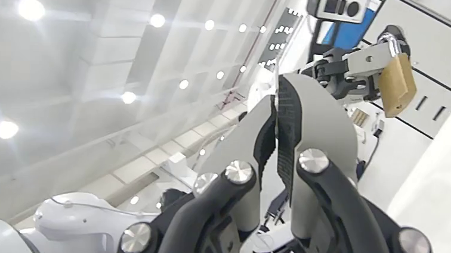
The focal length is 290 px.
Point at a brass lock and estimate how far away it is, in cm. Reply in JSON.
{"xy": [398, 89], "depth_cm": 21.3}
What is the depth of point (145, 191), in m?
5.80
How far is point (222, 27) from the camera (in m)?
5.68
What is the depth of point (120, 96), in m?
4.35
